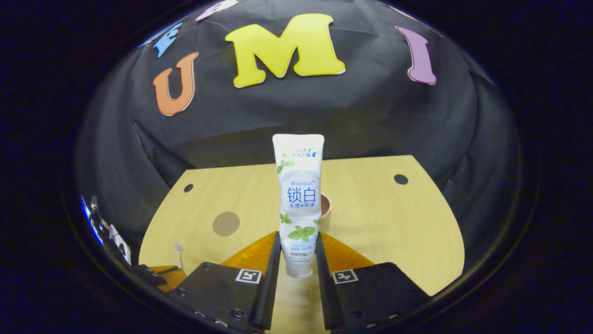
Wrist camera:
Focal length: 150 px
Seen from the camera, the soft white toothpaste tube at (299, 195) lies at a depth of 11.7 centimeters.
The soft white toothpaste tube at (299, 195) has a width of 3.2 centimeters.
